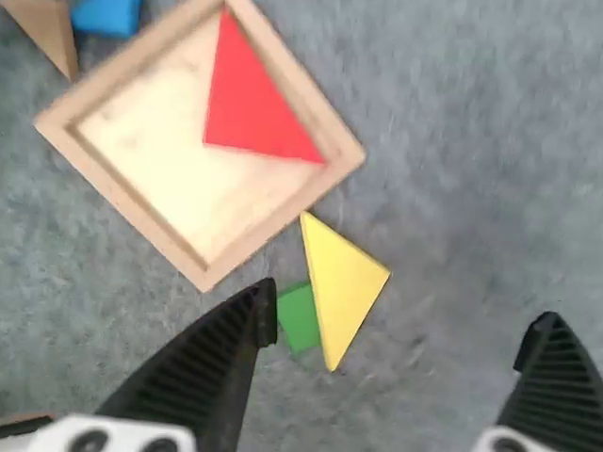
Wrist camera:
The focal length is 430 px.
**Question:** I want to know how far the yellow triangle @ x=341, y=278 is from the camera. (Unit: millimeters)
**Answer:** It's roughly 249mm from the lens.

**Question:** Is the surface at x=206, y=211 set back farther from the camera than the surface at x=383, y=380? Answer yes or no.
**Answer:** no

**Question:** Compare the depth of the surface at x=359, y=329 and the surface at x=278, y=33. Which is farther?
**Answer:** The surface at x=359, y=329 is deeper.

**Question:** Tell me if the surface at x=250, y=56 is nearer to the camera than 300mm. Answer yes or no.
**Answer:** yes

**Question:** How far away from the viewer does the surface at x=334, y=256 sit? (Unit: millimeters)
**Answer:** Estimated at 245mm.

